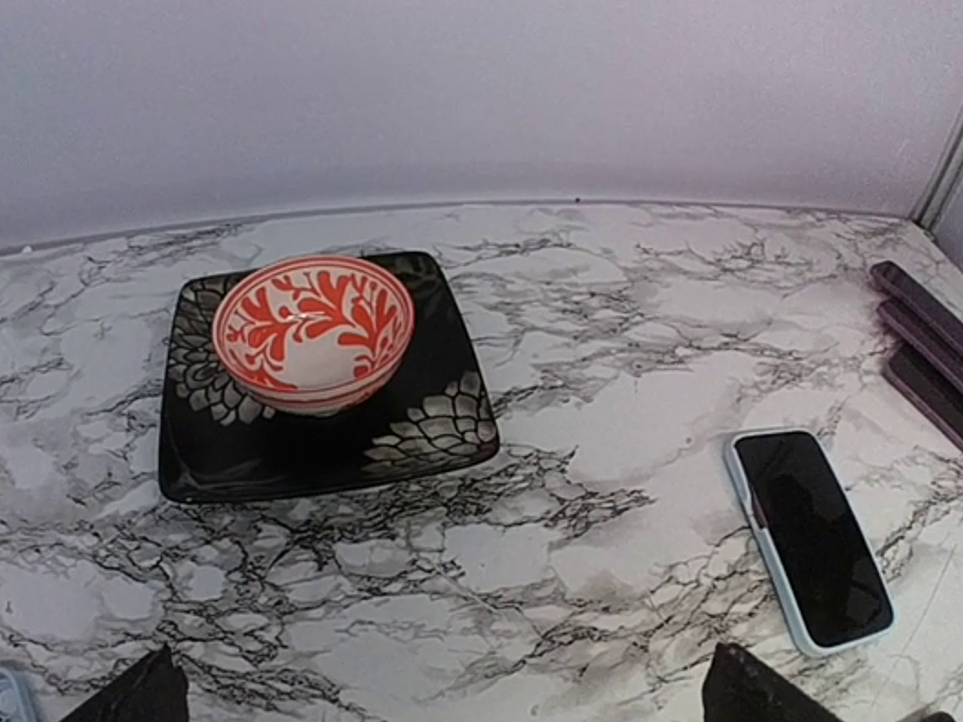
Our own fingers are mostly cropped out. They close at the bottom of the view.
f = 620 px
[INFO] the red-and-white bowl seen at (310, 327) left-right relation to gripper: left
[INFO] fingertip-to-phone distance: 311 millimeters
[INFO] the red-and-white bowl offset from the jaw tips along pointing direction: 301 millimeters
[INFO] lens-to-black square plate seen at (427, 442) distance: 351 millimeters
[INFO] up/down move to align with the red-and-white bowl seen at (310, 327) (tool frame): down: 47 millimeters
